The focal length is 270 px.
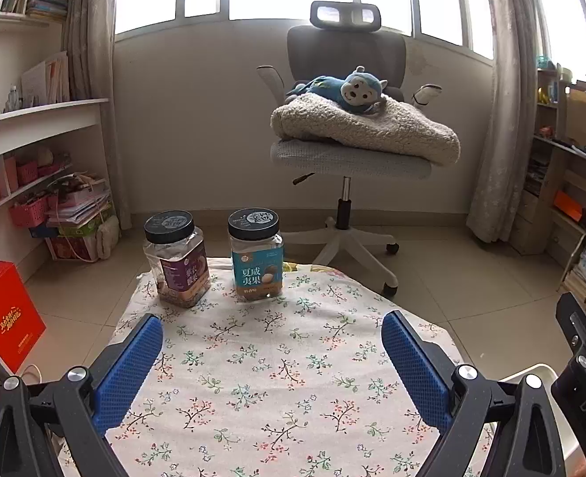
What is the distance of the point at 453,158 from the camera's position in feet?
2.188

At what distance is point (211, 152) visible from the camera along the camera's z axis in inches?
49.54

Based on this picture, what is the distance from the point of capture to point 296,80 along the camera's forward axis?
0.967 m

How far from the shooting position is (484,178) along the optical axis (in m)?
1.215

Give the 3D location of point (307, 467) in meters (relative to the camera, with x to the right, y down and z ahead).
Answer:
(0.024, 0.278, 0.246)

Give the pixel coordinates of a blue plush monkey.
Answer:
[359,91]

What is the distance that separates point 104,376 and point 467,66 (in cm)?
180.6

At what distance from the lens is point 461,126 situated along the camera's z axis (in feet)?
4.107

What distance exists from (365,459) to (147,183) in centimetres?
147.3

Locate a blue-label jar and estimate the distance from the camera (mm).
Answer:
(257, 255), 477 mm

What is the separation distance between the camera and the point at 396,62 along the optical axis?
0.901m

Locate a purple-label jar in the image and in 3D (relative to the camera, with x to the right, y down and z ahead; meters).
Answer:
(176, 260), at (-0.200, 0.037, 0.441)

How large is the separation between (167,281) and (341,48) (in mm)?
1098

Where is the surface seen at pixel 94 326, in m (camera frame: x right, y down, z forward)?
(-0.678, 0.306, 0.721)

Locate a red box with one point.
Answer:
[3, 306]

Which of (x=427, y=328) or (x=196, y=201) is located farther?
(x=196, y=201)

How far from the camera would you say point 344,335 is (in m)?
0.455

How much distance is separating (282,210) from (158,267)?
100.7 centimetres

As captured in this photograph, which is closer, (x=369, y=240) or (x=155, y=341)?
(x=155, y=341)

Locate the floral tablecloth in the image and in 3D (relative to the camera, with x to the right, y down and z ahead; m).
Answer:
(260, 390), at (-0.044, 0.221, 0.351)

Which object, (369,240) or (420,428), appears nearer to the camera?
(420,428)

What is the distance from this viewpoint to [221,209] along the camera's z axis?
4.590 ft

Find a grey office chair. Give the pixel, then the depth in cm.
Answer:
[351,158], 69.2 cm
